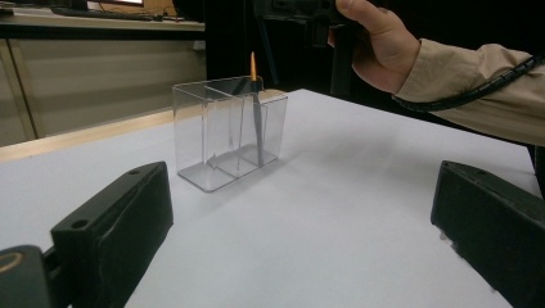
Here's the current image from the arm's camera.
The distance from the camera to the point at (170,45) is 65.0 in.
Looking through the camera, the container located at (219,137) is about 10.7 in away.
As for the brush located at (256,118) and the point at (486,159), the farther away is the point at (486,159).
